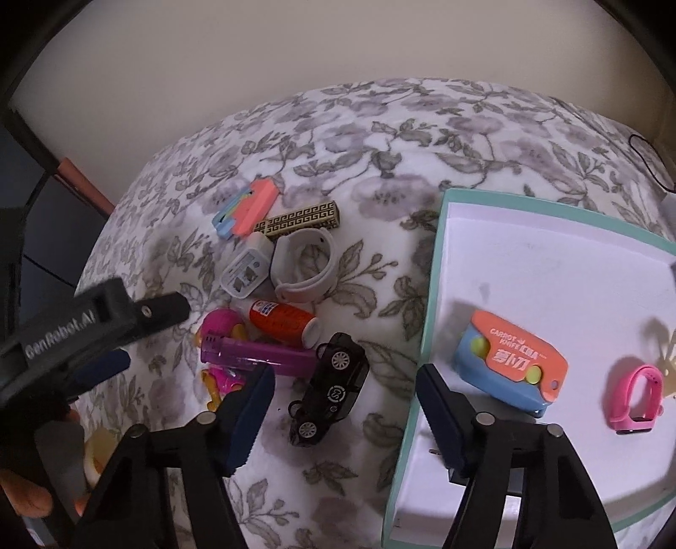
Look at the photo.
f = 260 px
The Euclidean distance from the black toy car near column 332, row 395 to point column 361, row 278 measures 8.9 centimeters.
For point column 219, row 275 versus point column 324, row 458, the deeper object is point column 219, row 275.
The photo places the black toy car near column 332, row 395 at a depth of 13.4 centimeters.
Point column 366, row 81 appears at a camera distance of 32.8 centimeters.
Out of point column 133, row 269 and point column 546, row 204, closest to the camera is point column 546, row 204.
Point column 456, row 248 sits 17.2 centimeters from the camera.
